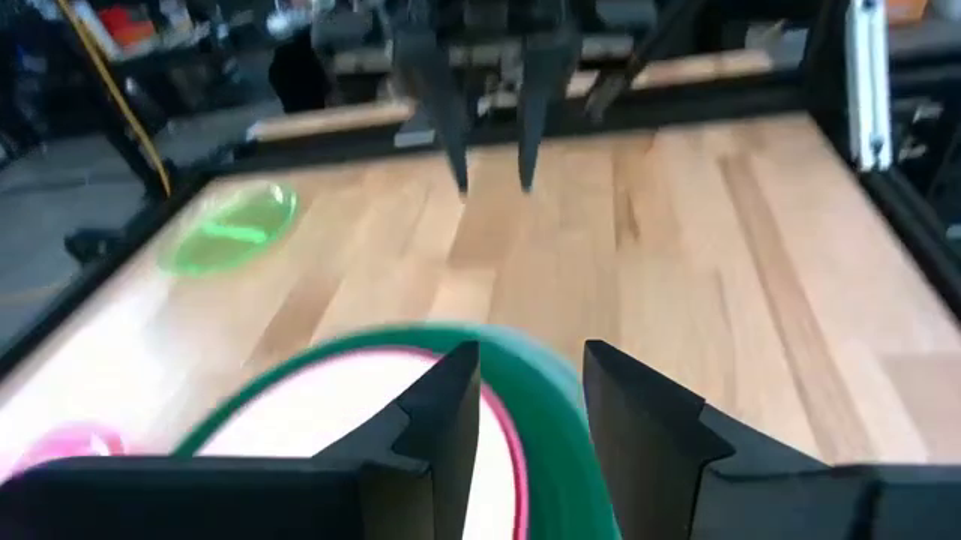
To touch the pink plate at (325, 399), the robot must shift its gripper 10.8 cm left, 11.6 cm down and 15.4 cm forward.
